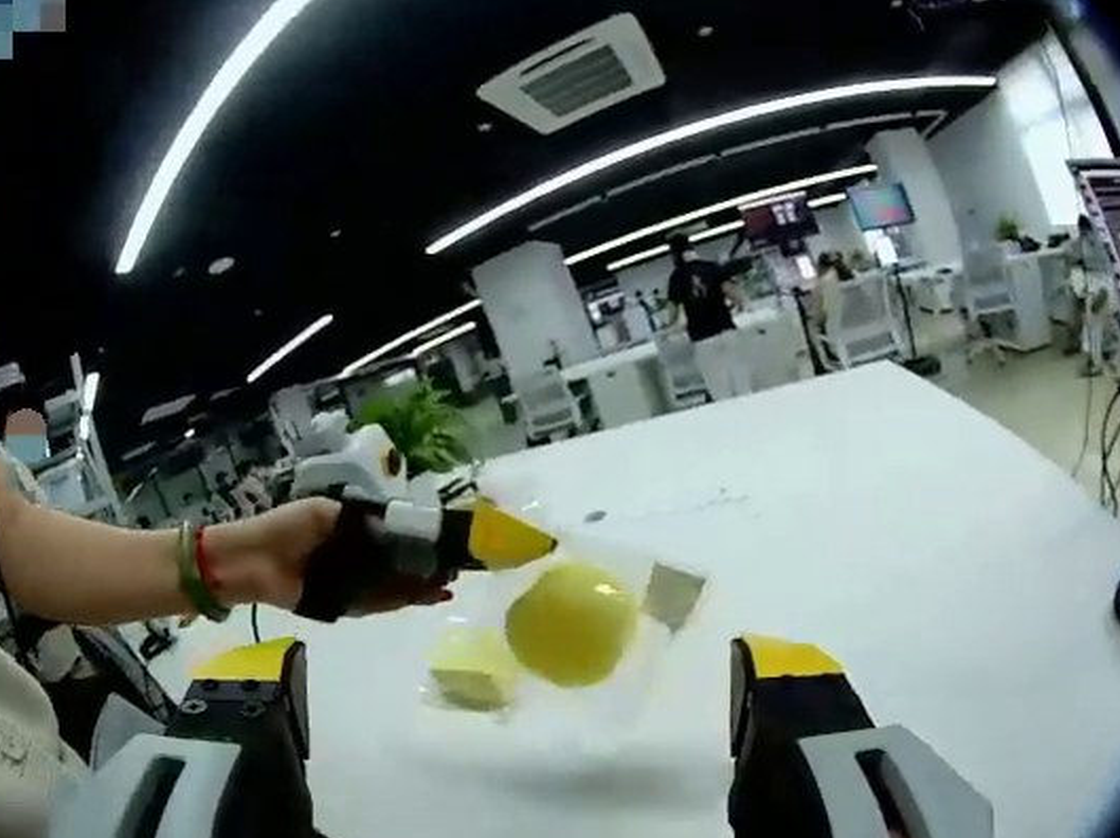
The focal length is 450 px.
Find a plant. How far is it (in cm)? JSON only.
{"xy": [422, 424], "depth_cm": 95.8}
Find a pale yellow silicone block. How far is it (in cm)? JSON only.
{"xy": [475, 669], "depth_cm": 38.0}
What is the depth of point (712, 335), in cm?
270.3
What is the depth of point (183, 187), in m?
1.76
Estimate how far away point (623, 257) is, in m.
5.15
